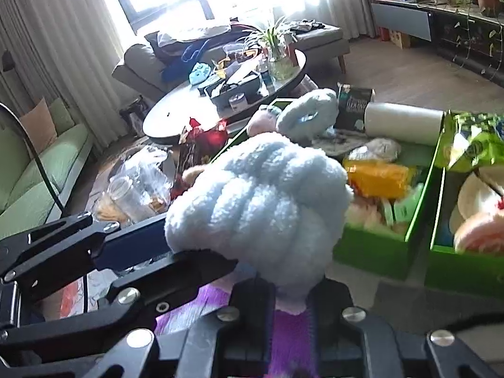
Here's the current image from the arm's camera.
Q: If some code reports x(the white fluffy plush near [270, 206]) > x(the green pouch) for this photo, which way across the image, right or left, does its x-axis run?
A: left
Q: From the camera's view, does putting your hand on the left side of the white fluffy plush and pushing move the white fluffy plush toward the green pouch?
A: yes
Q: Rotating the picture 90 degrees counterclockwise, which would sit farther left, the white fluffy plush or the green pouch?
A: the green pouch
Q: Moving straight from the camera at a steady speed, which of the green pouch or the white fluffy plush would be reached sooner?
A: the white fluffy plush
